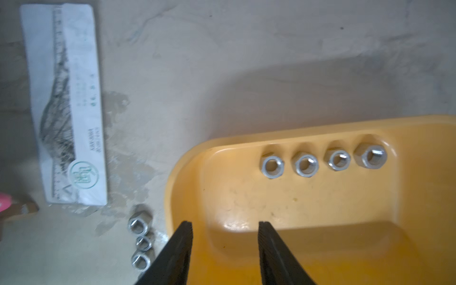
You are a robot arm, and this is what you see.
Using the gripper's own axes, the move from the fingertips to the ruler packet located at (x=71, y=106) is 17.7 cm left, 4.0 cm up and 11.7 cm forward.
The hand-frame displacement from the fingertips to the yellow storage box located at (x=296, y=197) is 8.1 cm right, 4.9 cm down and 7.7 cm forward.
